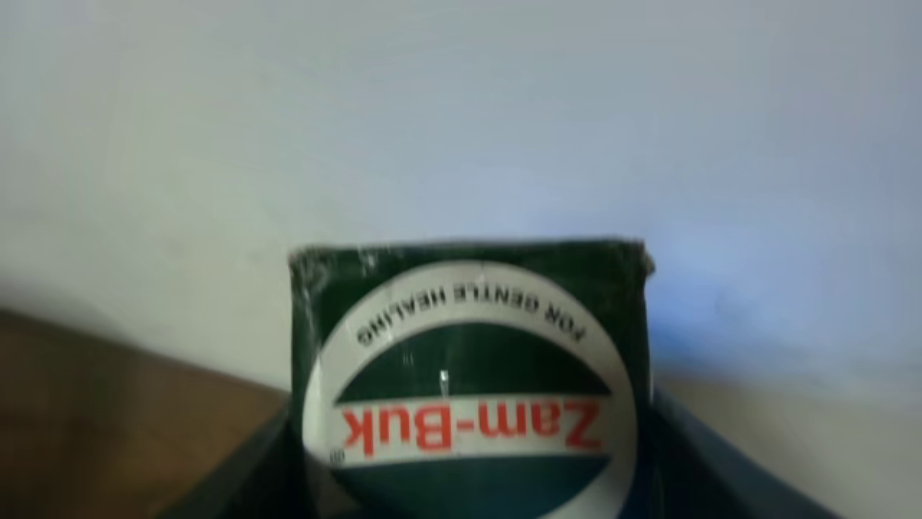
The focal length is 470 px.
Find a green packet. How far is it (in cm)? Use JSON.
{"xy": [471, 387], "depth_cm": 7.4}
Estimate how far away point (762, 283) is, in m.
0.176
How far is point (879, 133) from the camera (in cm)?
13.5
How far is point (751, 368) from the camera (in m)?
0.202
